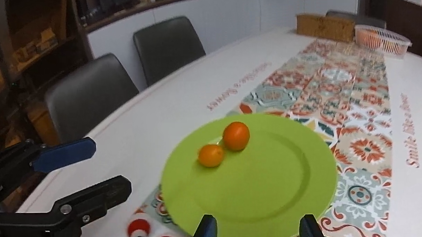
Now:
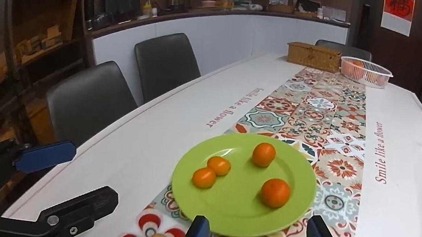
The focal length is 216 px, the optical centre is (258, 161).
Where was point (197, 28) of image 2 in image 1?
[198, 10]
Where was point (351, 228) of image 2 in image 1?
[381, 228]
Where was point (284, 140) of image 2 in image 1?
[296, 119]
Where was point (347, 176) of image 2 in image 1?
[374, 160]
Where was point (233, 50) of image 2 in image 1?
[240, 28]
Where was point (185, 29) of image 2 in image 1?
[185, 12]
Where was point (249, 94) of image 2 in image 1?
[255, 70]
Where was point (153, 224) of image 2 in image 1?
[142, 233]
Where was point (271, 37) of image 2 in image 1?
[279, 12]
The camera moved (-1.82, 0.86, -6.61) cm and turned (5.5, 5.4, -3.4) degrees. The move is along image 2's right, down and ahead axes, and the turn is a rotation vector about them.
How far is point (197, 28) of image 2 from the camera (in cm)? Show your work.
Match in image 1: (198, 10)
Lens distortion: too large to triangulate
Depth ≈ 118.3 cm
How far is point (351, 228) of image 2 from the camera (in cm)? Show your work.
Match in image 1: (381, 228)
Lens distortion: too large to triangulate
Depth ≈ 28.0 cm
